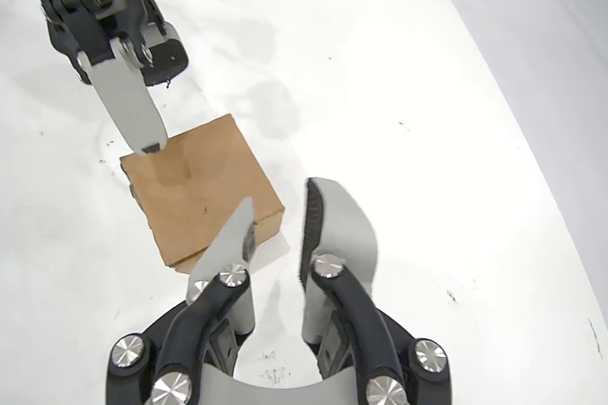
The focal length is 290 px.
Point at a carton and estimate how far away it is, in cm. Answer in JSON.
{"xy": [205, 195], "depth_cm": 18.7}
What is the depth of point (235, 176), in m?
0.192
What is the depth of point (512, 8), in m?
1.299
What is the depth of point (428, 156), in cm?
29.2
